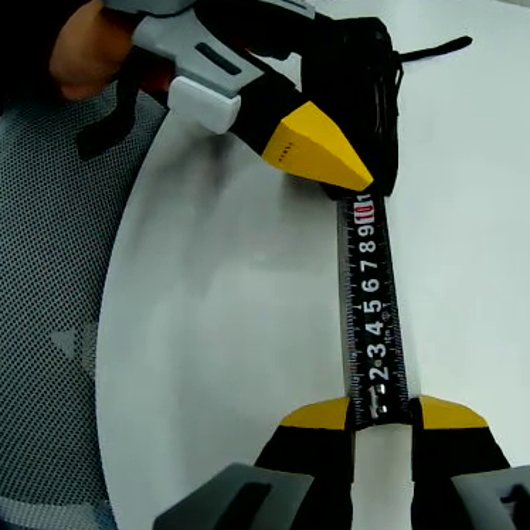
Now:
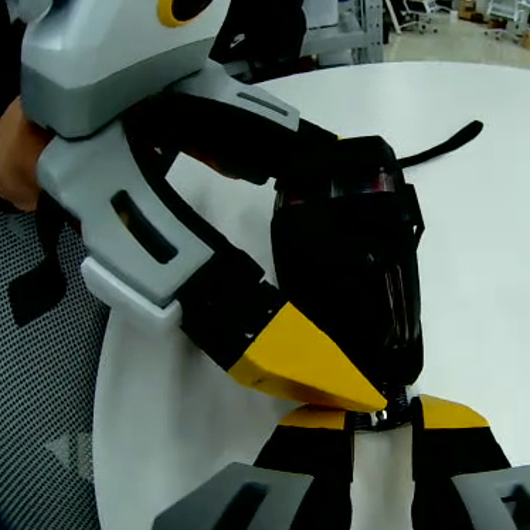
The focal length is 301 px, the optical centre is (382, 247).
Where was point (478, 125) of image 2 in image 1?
[468, 39]
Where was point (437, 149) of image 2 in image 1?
[427, 51]
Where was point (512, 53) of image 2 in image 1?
[529, 0]
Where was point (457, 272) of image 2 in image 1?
[433, 137]
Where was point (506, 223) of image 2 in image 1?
[480, 109]
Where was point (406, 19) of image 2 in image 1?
out of view
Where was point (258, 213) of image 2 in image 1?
hidden
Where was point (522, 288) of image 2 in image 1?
[488, 154]
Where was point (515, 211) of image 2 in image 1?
[489, 102]
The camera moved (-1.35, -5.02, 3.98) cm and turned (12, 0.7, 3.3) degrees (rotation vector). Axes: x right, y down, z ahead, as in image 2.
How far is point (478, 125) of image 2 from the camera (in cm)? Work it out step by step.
Match in image 1: (468, 39)
Lens distortion: too large to triangulate
Depth ≈ 26.7 cm
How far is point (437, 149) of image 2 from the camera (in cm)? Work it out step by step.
Match in image 1: (427, 51)
Lens distortion: too large to triangulate
Depth ≈ 23.9 cm
